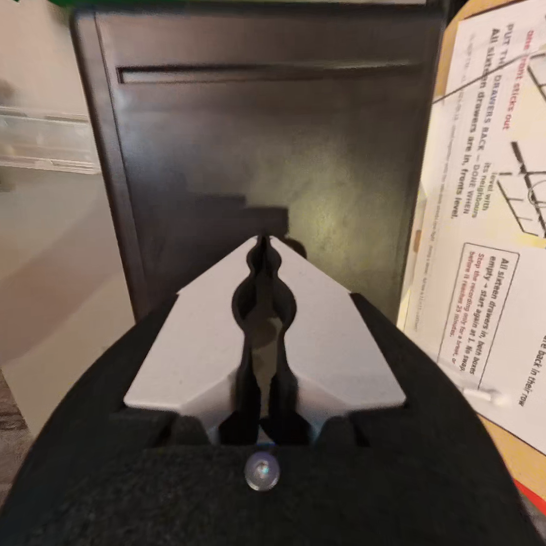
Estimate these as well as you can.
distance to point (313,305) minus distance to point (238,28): -3.0 cm
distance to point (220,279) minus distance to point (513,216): -9.5 cm
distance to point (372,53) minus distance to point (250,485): 8.0 cm
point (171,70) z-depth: 12.5 cm
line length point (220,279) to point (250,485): 6.4 cm
